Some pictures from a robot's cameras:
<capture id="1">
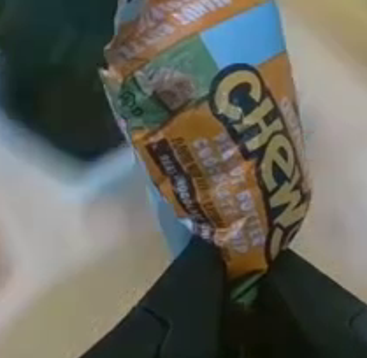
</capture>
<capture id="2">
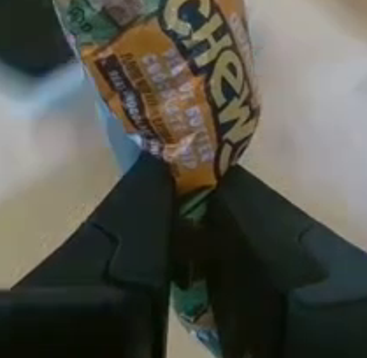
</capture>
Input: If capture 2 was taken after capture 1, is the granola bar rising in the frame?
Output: yes
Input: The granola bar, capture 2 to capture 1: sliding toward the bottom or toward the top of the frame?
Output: toward the bottom
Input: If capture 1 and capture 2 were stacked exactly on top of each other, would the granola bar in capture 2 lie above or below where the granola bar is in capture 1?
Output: above
